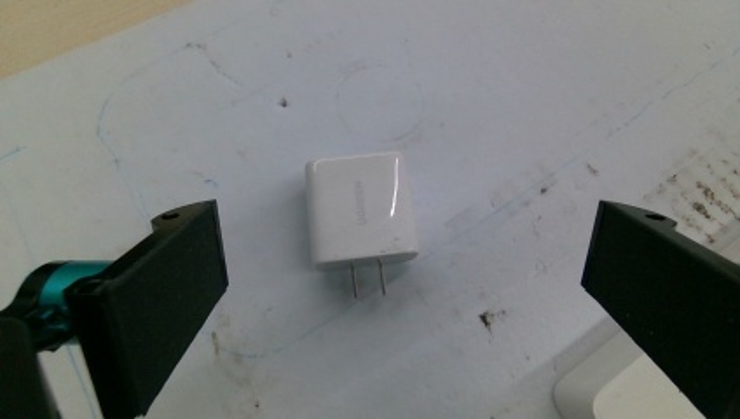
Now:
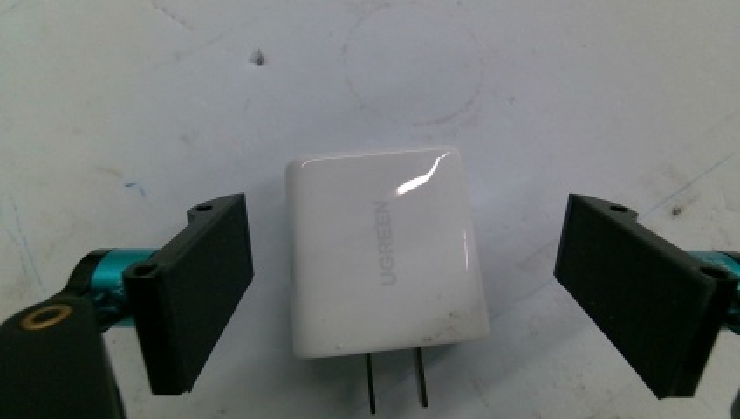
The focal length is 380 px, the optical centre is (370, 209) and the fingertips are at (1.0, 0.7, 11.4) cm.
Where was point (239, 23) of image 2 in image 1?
[271, 81]
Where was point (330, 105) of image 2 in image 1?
[329, 130]
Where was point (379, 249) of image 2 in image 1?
[357, 206]
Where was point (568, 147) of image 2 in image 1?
[477, 153]
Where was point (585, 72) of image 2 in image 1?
[489, 106]
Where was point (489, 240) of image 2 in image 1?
[427, 209]
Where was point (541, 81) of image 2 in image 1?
[461, 112]
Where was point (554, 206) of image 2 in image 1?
[468, 188]
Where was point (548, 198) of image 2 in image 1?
[465, 183]
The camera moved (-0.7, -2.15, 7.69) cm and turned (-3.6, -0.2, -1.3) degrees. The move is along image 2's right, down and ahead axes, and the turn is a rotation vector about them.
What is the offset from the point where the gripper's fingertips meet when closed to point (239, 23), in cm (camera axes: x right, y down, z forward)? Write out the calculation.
Match in image 1: (271, 81)
Lens distortion: small
With the camera's turn undone = (271, 81) rotated by (3.6, 0.2, 1.3) degrees = (273, 52)
Shift in x = 273 − 239 = 34 px
Pixels from centre = 273 − 370 = -97 px
Depth = (focal length × move right − pixels from centre × move ahead) / shift = (380 × (-0.7) − (-97) × 7.69) / 34 = (-266 − (-745.93)) / 34 = 479.93 / 34 = 14.1 cm
Right of the camera = (x − centre x) × depth / focal length = (239 − 370) × 14.1 / 380 = -4.9 cm
Down from the camera = (y − centre y) × depth / focal length = (23 − 209) × 14.1 / 380 = -6.9 cm
Offset = (right, down, depth) − fingertips = (-4.9, -6.9, 14.1) − (1.0, 0.7, 11.4) = (-5.9, -7.6, 2.7) cm
Would the fingertips close on that exact spot? no
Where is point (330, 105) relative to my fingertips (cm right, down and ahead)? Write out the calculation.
Match in image 1: (329, 130)
Lens distortion: small
With the camera's turn undone = (329, 130) rotated by (3.6, 0.2, 1.3) degrees = (332, 104)
Shift in x = 332 − 330 = 2 px, too small to triangulate
Estimated depth ≈ 12.9 cm
Right of the camera = (x − centre x) × depth / focal length = (330 − 370) × 12.9 / 380 = -1.4 cm
Down from the camera = (y − centre y) × depth / focal length = (105 − 209) × 12.9 / 380 = -3.5 cm
Offset = (right, down, depth) − fingertips = (-1.4, -3.5, 12.9) − (1.0, 0.7, 11.4) = (-2.4, -4.2, 1.5) cm
Would the fingertips close on that exact spot? no
